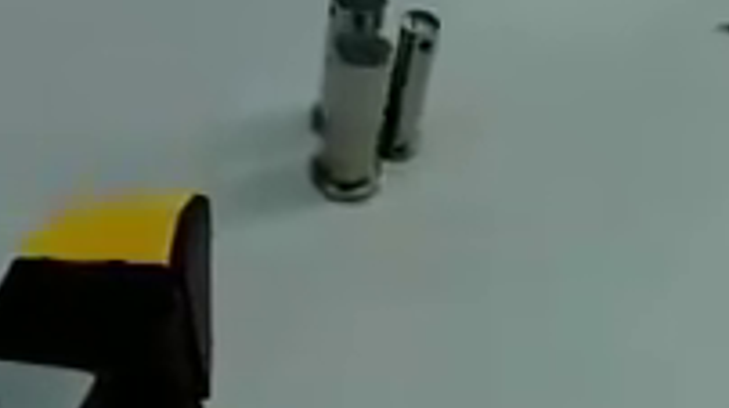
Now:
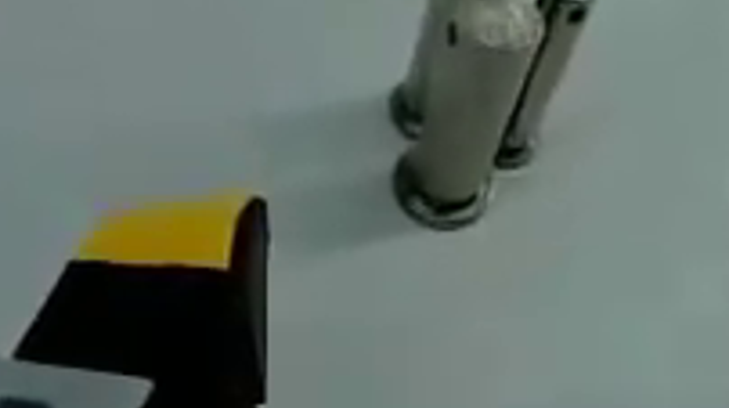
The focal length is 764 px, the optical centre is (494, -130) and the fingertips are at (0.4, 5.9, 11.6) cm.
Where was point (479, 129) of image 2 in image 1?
[363, 130]
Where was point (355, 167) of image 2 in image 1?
[280, 162]
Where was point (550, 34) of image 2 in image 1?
[408, 60]
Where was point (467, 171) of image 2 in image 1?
[358, 161]
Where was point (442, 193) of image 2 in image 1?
[342, 177]
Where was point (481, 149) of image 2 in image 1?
[366, 145]
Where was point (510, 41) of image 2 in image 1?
[379, 66]
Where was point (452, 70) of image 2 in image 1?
[344, 90]
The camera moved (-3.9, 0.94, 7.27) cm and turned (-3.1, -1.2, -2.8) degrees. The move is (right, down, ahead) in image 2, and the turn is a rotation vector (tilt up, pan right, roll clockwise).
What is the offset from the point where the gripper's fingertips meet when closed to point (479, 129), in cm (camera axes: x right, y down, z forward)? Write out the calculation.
Same point in image 1: (363, 130)
Lens distortion: too large to triangulate
Depth ~ 17.0 cm
Right of the camera ~ -0.3 cm
Down from the camera ~ 6.0 cm
From the fingertips = (right, down, depth) - fingertips = (-0.3, 6.0, 17.0) - (0.4, 5.9, 11.6) = (-0.7, 0.1, 5.4) cm
Between the fingers? no
